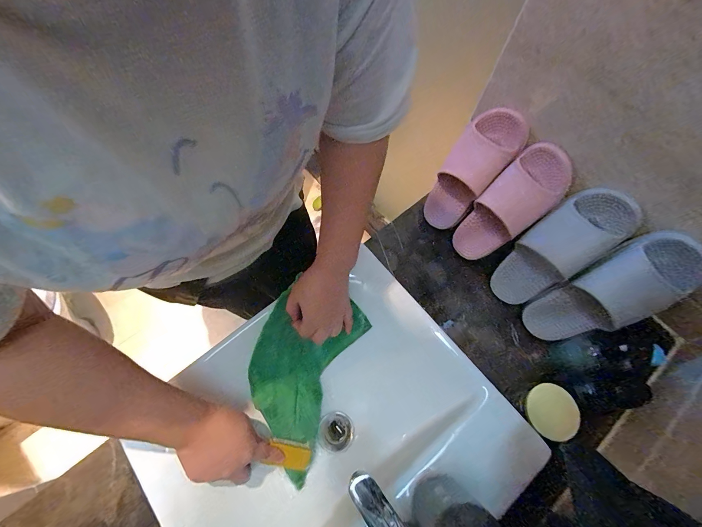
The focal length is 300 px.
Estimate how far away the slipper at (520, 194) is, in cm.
55.7
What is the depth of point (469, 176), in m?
0.555
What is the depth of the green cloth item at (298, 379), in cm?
50.4
